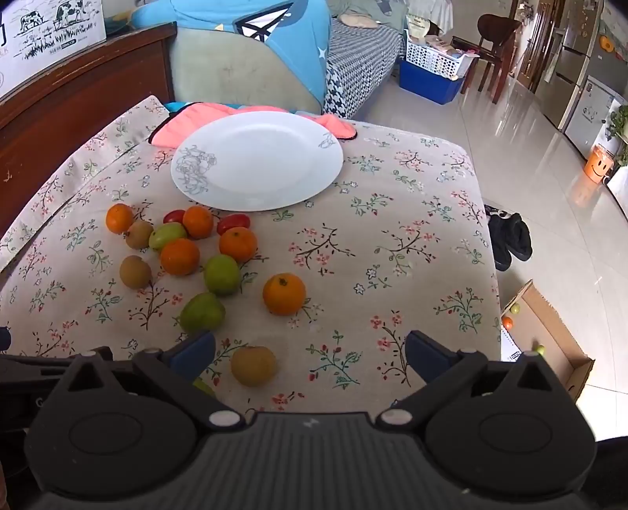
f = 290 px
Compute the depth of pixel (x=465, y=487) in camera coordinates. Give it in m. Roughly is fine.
About 0.03 m.
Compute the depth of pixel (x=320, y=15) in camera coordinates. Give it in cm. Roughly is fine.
About 34 cm.
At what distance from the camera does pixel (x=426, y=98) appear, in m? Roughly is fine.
About 1.49 m.
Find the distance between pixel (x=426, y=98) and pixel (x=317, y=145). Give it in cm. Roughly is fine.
About 161 cm.
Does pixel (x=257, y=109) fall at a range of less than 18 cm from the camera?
No.
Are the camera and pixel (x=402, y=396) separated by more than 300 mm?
No.
